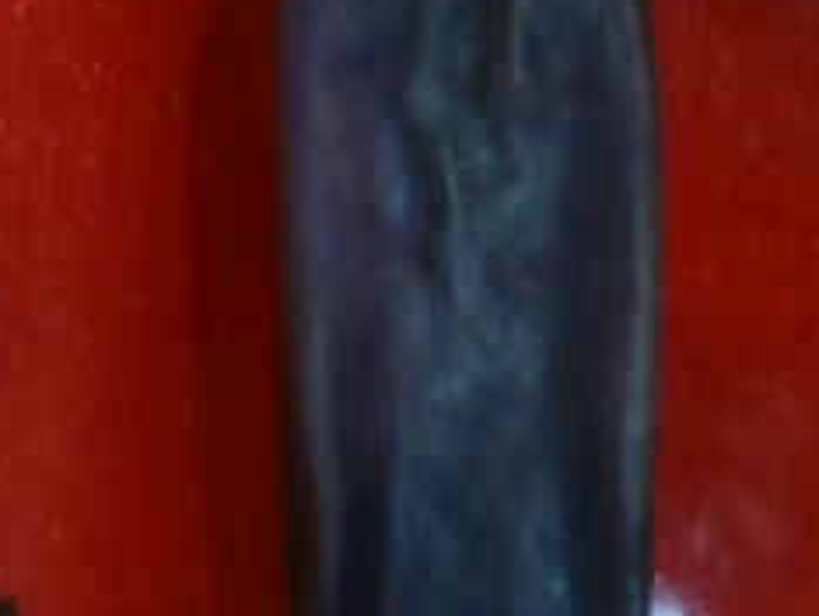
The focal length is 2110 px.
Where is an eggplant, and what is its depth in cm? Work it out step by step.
Location: (470, 225)
Opposite edges: (288, 330), (656, 330)
Span in pixels = 656 - 288 = 368 px
Real span ~ 3.4 cm
Distance = focal length * real span / span in pixels = 2110 * 3.4 / 368 = 19.5 cm
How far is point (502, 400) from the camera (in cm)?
19.6
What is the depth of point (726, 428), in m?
0.234
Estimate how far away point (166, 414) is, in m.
0.241
